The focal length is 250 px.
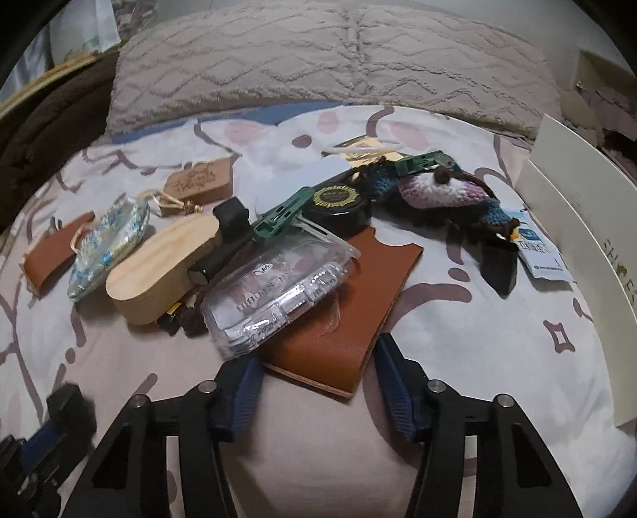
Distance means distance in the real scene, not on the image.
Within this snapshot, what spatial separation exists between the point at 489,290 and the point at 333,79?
1.655ft

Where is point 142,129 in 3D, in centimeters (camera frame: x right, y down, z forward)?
(-35.2, -26.6, 35.6)

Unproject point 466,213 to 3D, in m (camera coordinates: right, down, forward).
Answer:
(0.098, -0.032, 0.143)

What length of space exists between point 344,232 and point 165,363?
5.21 inches

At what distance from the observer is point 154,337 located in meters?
0.119

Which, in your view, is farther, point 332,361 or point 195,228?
point 195,228

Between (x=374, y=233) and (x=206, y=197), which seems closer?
(x=374, y=233)

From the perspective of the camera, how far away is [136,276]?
0.373 feet

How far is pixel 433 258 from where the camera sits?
0.144m

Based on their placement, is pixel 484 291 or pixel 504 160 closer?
pixel 484 291

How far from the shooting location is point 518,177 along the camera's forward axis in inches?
9.26

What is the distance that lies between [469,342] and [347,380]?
69mm

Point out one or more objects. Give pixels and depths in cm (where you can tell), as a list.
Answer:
- brown leather sleeve [351,316]: 10.8 cm
- clear plastic case [276,297]

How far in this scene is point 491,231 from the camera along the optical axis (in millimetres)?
132

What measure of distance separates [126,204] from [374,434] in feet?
0.767

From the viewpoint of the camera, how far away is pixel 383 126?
261 mm

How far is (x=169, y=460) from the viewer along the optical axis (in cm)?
7.2

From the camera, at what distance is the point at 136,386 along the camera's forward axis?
0.315ft
